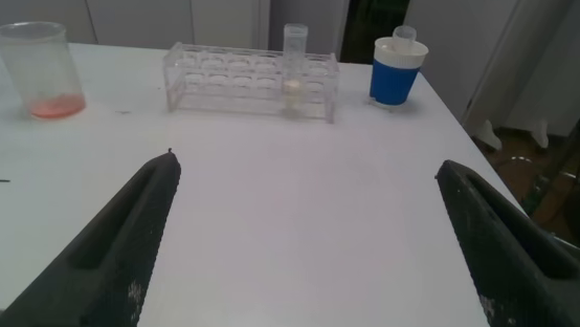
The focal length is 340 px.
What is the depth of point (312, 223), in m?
0.34
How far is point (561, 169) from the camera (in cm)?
100.5
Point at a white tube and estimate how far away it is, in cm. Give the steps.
Position in the image: (295, 62)
Endpoints: (292, 118), (295, 24)
Size in the image = √((295 − 292)² + (118 − 24)²) = 94 px
Actual size ≈ 12.4 cm
Distance = focal length × actual size ÷ size in the image = 340 × 12.4 ÷ 94 = 44.9 cm
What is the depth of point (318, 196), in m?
0.37
